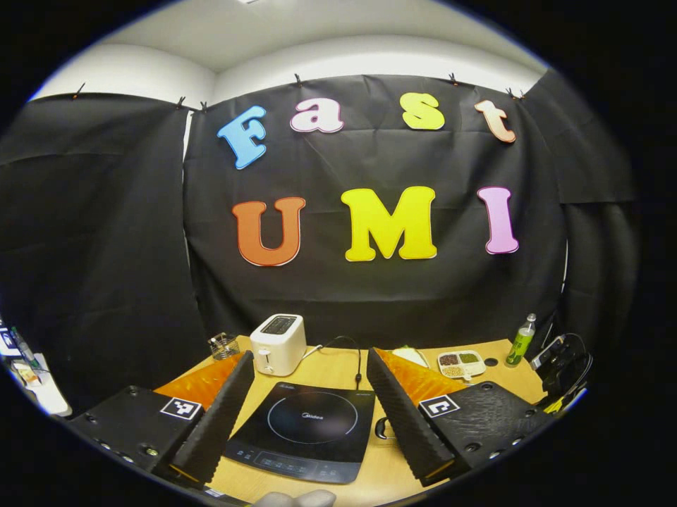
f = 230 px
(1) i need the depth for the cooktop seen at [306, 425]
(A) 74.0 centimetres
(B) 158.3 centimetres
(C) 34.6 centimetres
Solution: C
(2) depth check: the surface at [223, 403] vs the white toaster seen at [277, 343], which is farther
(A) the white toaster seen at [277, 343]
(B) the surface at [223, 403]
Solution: A
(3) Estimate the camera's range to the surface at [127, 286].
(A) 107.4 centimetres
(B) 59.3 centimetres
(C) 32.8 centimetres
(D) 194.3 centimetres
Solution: B
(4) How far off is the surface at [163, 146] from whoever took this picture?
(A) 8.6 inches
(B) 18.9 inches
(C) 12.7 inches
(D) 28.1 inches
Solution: D
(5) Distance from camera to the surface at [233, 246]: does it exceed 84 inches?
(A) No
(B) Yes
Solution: A
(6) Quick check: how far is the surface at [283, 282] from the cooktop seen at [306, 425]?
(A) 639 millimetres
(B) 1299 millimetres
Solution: A
